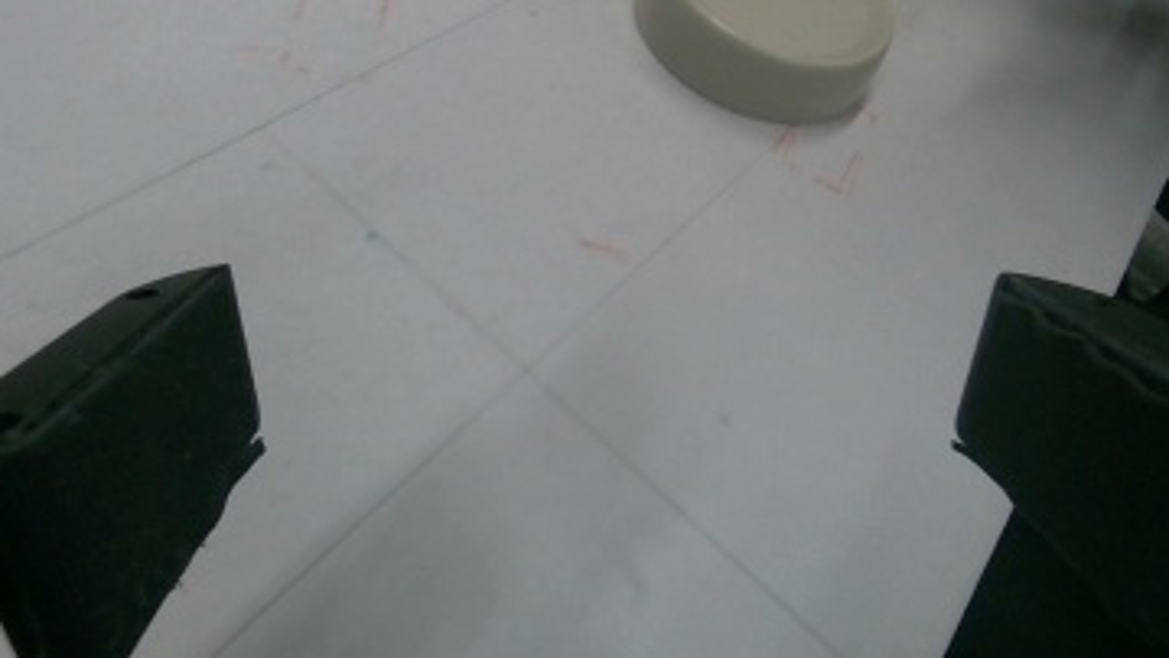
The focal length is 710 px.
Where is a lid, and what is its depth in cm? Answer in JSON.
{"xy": [766, 30], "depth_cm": 21.2}
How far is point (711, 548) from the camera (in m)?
0.152
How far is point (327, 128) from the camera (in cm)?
18.2
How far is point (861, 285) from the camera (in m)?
0.199
